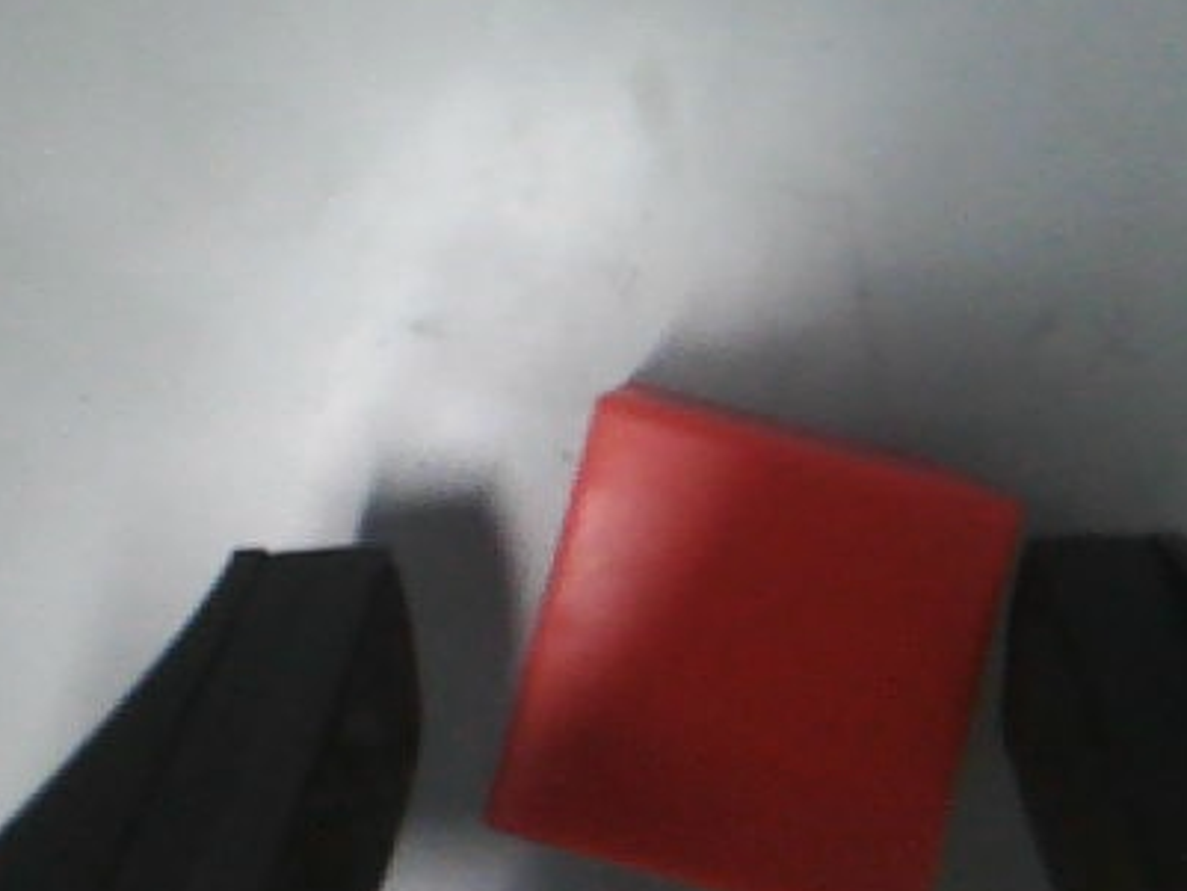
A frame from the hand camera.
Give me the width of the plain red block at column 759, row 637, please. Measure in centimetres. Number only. 3.4
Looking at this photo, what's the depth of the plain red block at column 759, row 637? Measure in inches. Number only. 4.5
